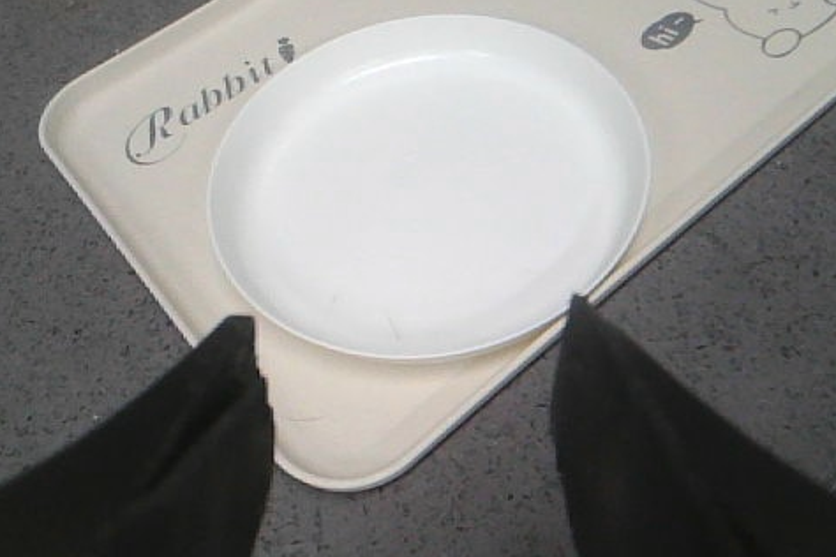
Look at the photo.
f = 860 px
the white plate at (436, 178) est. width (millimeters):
182
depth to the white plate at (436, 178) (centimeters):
37.5
